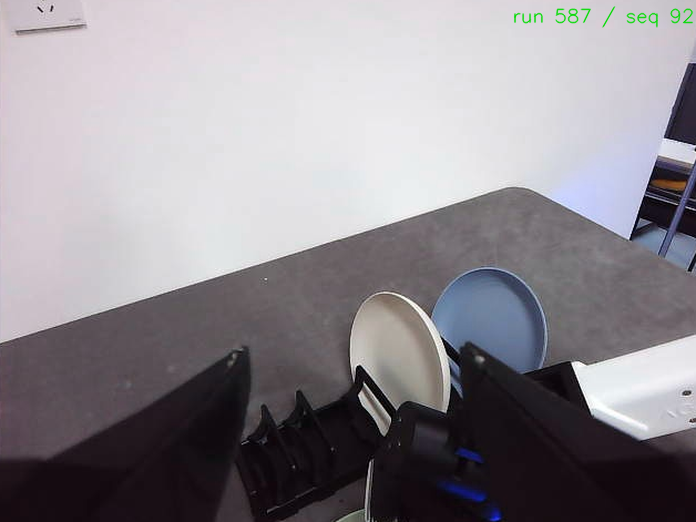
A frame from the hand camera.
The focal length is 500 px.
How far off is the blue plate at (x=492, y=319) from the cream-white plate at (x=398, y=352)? Approximately 6 in.
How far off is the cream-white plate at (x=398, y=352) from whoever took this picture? Approximately 27 in.
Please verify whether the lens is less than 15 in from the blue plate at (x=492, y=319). No.
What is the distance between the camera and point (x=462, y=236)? Approximately 43 in.
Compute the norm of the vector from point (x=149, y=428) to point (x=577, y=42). Approximately 51 in.
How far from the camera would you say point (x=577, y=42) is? Approximately 44 in.
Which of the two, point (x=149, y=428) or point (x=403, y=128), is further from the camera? Point (x=403, y=128).
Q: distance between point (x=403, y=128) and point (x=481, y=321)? Approximately 18 in.
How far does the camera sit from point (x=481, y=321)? Approximately 29 in.
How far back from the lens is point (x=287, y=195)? Approximately 39 in.
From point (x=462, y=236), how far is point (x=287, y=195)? Approximately 15 in.
